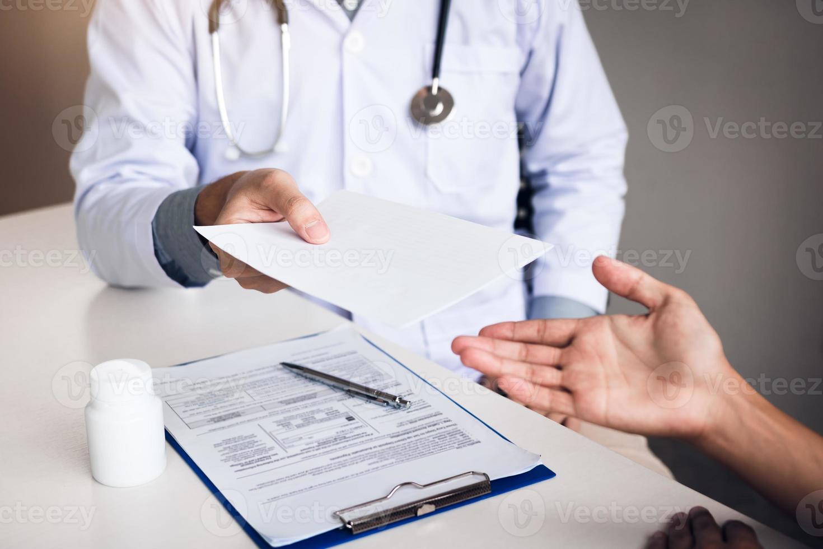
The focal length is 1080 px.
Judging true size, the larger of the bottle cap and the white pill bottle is the white pill bottle.
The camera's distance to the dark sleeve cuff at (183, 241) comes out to 106.9 centimetres.
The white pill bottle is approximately 5.3 centimetres in width.
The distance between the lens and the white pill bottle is 74.8 centimetres.
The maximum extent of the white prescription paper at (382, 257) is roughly 26.7 centimetres.
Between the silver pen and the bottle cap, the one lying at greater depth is the silver pen.
